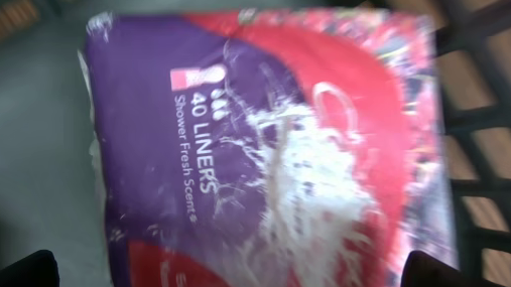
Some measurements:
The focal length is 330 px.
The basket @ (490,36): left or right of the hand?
Right for the basket @ (490,36).
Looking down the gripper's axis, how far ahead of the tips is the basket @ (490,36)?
That'd be 5.1 centimetres.
